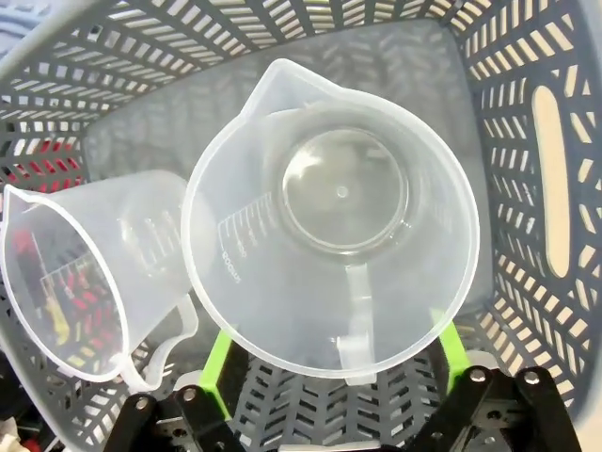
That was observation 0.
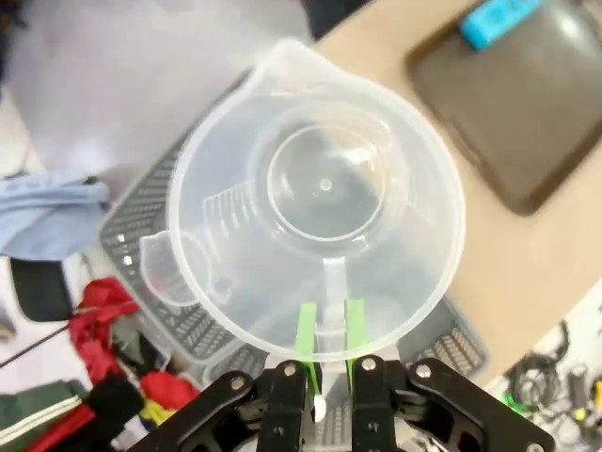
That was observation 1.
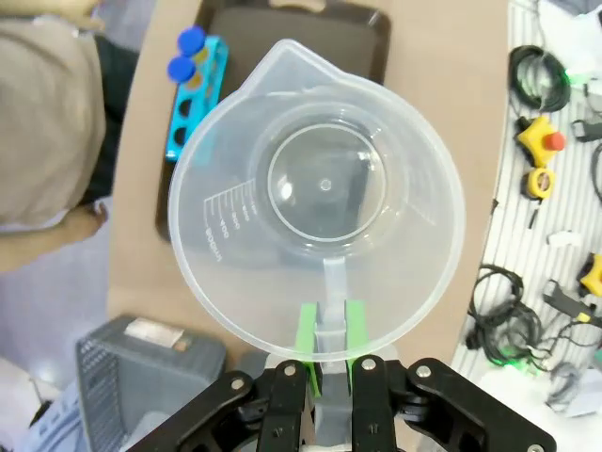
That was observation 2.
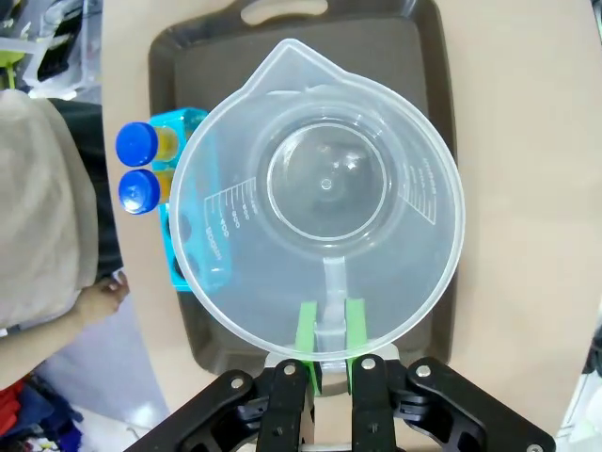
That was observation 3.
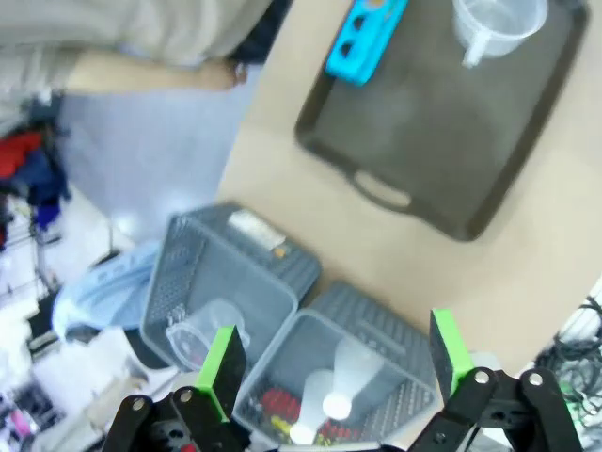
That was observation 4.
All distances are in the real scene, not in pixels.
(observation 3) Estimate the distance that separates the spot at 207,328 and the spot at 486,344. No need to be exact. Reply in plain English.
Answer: 326 millimeters or so.
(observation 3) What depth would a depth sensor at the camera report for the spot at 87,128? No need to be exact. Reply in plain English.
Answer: Approximately 458 millimeters.
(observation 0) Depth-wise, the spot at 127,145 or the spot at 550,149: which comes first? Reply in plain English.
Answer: Should be the spot at 550,149.
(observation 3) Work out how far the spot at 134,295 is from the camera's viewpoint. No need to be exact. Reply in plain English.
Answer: About 402 millimeters.
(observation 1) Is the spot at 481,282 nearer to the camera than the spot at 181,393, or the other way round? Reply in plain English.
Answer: I'd say the spot at 481,282.
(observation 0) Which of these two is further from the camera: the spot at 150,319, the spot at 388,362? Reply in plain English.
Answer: It would be the spot at 150,319.
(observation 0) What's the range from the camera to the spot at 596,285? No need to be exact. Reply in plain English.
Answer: About 94 millimeters.
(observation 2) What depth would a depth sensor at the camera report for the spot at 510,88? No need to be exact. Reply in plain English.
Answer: Looks like 579 millimeters.
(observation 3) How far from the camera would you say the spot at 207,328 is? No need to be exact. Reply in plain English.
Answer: It's roughly 383 millimeters from the lens.
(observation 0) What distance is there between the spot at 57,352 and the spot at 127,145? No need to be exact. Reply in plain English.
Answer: Straight line: 151 millimeters.
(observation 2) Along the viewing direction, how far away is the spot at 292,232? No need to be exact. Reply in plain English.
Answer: Approximately 196 millimeters.
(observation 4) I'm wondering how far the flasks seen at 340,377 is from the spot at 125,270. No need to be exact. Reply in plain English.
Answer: It comes to 1283 millimeters.
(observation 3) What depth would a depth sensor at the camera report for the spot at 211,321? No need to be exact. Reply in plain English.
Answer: Roughly 386 millimeters from the viewpoint.
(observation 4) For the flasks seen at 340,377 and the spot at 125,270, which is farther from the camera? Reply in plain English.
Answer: That would be the spot at 125,270.
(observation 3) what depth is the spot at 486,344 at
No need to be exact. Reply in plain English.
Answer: Around 337 millimeters.
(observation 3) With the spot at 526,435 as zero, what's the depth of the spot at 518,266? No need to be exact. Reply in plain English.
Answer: By about 248 millimeters.
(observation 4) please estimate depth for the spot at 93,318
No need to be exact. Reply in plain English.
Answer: 1275 millimeters, roughly.
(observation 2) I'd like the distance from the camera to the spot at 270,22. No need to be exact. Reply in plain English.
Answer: About 447 millimeters from the camera.
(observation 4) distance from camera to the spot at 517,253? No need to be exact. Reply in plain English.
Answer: The spot at 517,253 sits about 413 millimeters away.
